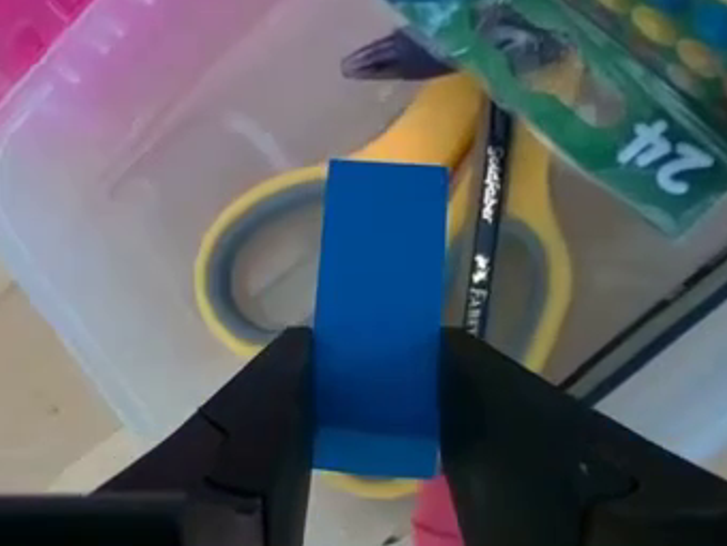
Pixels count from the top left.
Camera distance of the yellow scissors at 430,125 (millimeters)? 144 mm
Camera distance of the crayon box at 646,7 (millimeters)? 103 mm
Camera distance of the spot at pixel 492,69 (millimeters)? 121 mm
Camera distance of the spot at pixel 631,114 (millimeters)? 113 mm
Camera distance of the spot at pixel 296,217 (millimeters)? 154 mm
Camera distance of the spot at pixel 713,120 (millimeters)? 109 mm
